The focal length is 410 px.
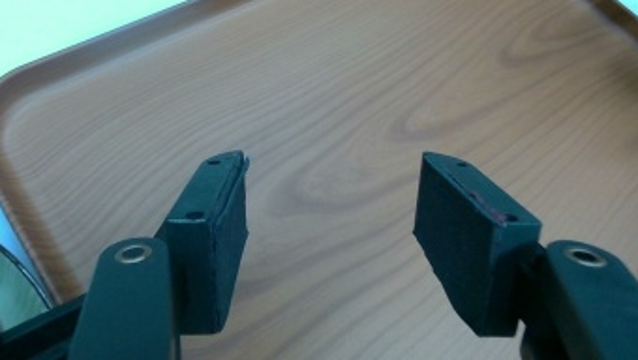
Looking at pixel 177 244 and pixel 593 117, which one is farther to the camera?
pixel 593 117

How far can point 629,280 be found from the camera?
6.6 cm

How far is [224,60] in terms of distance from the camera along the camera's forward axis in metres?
0.211

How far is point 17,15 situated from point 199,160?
12.3 centimetres

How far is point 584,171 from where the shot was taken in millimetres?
237

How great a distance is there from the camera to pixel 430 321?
0.596ft

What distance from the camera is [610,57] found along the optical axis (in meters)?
0.283

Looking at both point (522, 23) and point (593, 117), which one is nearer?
point (593, 117)

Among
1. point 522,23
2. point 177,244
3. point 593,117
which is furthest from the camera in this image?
point 522,23

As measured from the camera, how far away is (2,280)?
0.130 meters

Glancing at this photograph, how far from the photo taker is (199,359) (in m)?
0.154

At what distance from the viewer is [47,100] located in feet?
0.587

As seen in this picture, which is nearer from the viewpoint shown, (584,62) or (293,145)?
(293,145)

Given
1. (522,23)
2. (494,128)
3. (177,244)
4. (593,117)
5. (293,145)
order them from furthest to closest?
(522,23) → (593,117) → (494,128) → (293,145) → (177,244)

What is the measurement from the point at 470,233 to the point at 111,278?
2.58 inches

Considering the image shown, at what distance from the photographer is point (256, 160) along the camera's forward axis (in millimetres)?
192

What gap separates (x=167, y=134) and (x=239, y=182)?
0.110 meters

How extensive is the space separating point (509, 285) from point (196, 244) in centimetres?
5.8

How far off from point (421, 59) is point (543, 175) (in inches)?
3.69

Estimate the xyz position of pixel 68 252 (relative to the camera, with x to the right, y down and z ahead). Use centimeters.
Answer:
(-10.0, 2.9, 15.6)

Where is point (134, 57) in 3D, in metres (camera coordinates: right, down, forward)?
(-0.094, -0.063, 0.199)

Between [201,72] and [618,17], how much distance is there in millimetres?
289

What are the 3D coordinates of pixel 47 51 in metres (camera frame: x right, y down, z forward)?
(-0.134, -0.064, 0.190)
